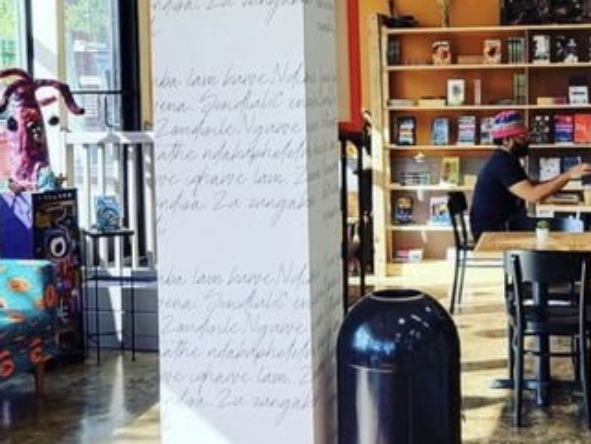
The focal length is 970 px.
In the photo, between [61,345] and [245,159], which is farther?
[61,345]

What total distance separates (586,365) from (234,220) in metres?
2.48

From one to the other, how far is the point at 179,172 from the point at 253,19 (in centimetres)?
58

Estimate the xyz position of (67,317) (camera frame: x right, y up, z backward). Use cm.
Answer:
(-146, -60, -661)

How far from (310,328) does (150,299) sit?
366cm

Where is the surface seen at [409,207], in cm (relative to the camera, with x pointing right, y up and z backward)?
(114, 15, -959)

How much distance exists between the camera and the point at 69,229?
6581mm

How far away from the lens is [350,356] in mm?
3275

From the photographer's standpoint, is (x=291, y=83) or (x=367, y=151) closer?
(x=291, y=83)

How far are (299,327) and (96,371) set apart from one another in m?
3.47

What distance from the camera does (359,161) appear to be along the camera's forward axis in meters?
6.91

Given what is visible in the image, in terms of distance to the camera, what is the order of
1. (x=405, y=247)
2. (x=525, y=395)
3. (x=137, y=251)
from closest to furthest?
(x=525, y=395) → (x=137, y=251) → (x=405, y=247)

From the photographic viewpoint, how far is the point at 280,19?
10.5 feet

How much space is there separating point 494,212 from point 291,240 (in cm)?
377

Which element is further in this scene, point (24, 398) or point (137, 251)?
point (137, 251)

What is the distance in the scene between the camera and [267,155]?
3270 millimetres

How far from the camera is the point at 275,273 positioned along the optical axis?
3.31 meters

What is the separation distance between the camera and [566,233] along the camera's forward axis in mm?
5950

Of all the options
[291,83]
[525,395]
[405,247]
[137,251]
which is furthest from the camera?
[405,247]

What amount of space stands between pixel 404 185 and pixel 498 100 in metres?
1.24

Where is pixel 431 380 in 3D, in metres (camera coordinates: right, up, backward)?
(0.45, -0.51, -3.22)

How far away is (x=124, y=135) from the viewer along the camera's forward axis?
695cm

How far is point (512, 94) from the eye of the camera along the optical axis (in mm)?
9204
